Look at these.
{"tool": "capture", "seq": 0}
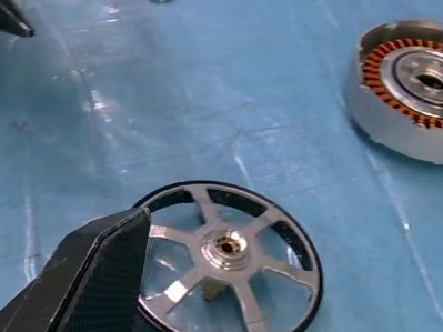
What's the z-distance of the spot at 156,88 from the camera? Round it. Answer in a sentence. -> Along the camera's viewing axis, the spot at 156,88 is 10 inches out.
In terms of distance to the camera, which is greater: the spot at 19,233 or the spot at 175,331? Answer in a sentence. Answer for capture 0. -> Of the spot at 19,233 and the spot at 175,331, the more distant from the viewpoint is the spot at 19,233.
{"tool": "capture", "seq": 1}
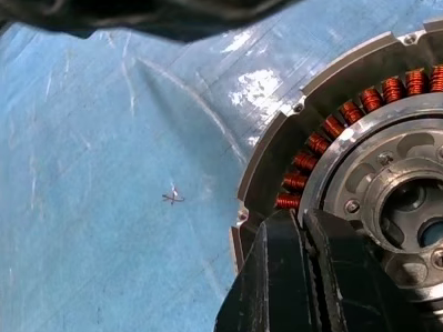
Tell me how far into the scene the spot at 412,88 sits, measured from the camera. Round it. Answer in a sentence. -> The spot at 412,88 sits 4 inches from the camera.
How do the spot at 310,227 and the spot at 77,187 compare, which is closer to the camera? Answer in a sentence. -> Comparing the spot at 310,227 with the spot at 77,187, the nearer to the camera is the spot at 310,227.
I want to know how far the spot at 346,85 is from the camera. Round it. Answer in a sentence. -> The spot at 346,85 appears at a camera distance of 5 inches.
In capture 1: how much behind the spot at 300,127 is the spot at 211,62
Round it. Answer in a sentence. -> The distance from the camera to the spot at 211,62 exceeds that to the spot at 300,127 by 4 inches.
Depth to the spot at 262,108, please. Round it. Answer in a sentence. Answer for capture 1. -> The spot at 262,108 sits 7 inches from the camera.
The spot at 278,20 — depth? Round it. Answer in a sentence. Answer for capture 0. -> Along the camera's viewing axis, the spot at 278,20 is 12 inches out.
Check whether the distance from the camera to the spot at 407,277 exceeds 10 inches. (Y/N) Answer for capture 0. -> N
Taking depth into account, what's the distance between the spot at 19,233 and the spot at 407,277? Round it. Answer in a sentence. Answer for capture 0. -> The distance separating the spot at 19,233 and the spot at 407,277 is roughly 7 inches.
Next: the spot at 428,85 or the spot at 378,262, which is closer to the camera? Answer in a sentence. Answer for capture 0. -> Between the spot at 378,262 and the spot at 428,85, the nearer to the camera turns out to be the spot at 378,262.
